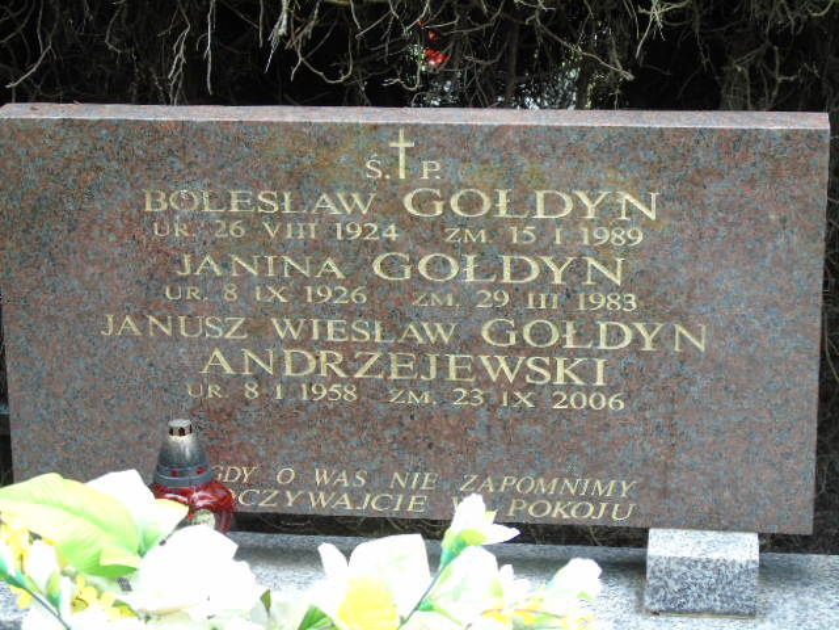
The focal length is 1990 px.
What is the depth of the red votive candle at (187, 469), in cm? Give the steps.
Edges: (167, 424), (229, 530)
Actual size: about 12.9 cm
Size in the image = sqrt((229 - 167)^2 + (530 - 424)^2) = 123 px
Distance = focal length * actual size / size in the image = 1990 * 12.9 / 123 = 208.7 cm
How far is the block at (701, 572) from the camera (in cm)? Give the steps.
Edges: (645, 572), (759, 572)
Actual size: about 12.1 cm
Size in the image = 759 - 645 = 114 px
Distance = focal length * actual size / size in the image = 1990 * 12.1 / 114 = 211.2 cm
